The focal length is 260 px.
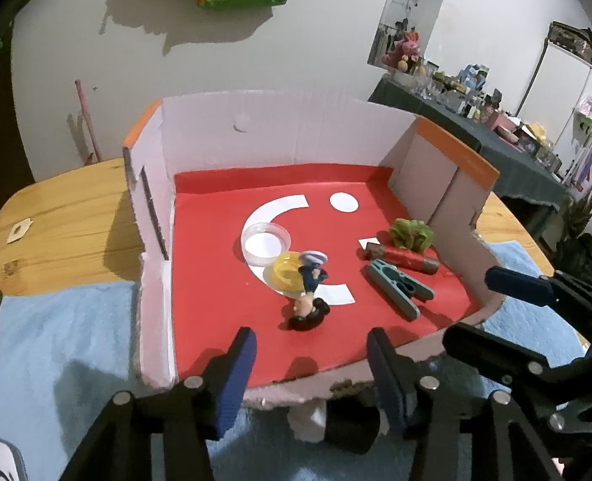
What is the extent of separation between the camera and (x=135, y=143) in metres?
0.116

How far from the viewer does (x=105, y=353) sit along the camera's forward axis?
13.3 cm

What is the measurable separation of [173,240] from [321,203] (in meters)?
0.156

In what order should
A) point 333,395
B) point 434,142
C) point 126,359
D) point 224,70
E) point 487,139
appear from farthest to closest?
1. point 224,70
2. point 487,139
3. point 434,142
4. point 126,359
5. point 333,395

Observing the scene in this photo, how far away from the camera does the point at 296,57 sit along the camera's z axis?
2.997 feet

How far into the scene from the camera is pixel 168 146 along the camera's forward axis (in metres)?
0.212

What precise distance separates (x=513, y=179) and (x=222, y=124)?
1.082 meters

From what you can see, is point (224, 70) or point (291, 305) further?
point (224, 70)

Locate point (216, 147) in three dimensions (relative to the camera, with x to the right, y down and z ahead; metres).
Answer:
(-0.079, -0.092, 0.234)

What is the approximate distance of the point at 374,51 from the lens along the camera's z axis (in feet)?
3.083

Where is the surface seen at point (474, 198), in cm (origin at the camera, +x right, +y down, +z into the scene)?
(17.2, -4.6, 20.5)

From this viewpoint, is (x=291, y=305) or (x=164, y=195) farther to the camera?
(x=164, y=195)

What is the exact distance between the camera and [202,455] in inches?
1.76

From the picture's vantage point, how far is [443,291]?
205 millimetres

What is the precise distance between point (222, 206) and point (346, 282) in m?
0.141

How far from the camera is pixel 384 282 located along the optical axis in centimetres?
19.9

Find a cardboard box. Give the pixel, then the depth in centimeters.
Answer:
(268, 132), 24.1 centimeters

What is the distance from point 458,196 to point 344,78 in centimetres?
107.7
